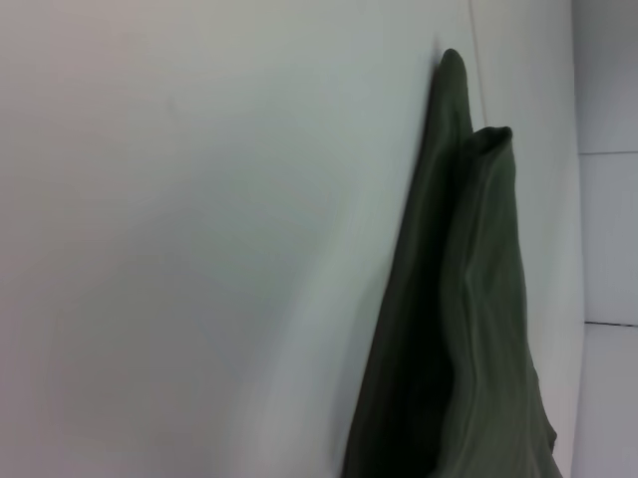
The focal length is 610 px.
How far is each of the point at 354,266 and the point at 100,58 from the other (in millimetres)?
117

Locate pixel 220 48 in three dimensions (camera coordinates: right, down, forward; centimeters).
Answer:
(-2.0, -4.3, 13.5)

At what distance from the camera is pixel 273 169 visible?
15.5 centimetres

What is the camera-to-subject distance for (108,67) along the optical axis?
0.347 feet

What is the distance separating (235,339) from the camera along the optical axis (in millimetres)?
142

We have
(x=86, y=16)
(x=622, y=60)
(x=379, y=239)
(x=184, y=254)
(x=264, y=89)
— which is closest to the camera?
(x=86, y=16)

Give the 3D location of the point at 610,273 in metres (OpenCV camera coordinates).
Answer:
(0.551, 0.056, 1.131)

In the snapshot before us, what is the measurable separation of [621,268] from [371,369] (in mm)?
1052

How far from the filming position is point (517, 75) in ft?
1.559

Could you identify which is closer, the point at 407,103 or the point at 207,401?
the point at 207,401

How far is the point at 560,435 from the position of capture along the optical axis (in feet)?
2.800

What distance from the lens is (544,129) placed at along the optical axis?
0.621 metres

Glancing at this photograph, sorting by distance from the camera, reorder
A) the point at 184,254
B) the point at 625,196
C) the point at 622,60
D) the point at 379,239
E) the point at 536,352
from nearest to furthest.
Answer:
the point at 184,254 → the point at 379,239 → the point at 536,352 → the point at 622,60 → the point at 625,196

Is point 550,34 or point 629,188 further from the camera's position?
point 629,188

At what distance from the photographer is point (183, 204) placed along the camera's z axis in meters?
0.124

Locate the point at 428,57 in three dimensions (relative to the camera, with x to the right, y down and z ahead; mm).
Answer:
(52, -83, 273)

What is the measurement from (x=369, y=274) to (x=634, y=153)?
907 mm

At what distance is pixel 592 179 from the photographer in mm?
1019

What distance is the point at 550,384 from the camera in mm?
714

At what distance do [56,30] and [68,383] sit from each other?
56 mm

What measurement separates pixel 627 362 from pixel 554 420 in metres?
0.460

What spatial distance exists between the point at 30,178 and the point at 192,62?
0.047 m
